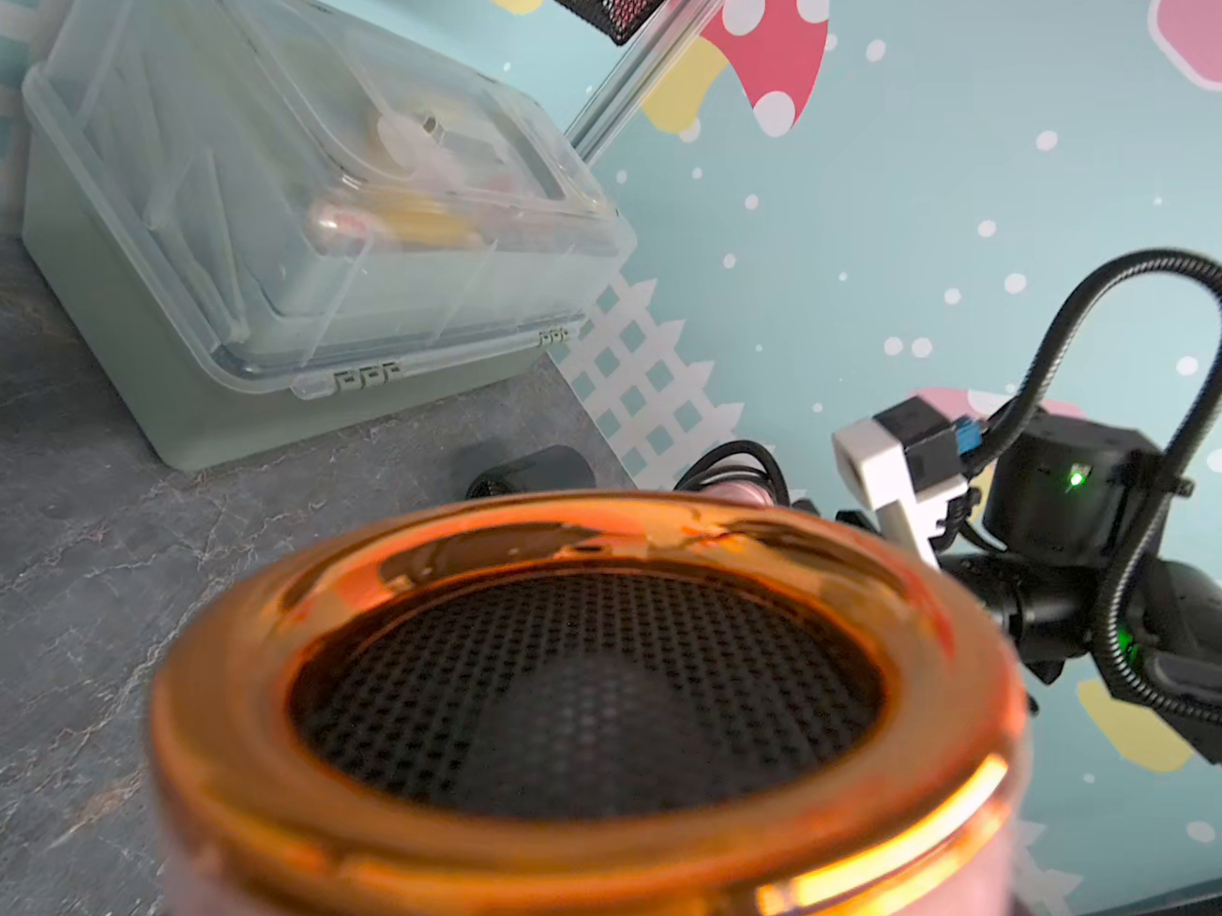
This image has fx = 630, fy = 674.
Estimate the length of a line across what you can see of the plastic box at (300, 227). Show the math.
True size ≈ 30.6 cm
Opposite edges: (196, 466), (386, 32)
Size in the image = √((386 − 196)² + (466 − 32)²) = 474 px
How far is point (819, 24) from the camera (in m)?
0.658
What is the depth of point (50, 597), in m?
0.318
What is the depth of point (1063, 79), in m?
0.570
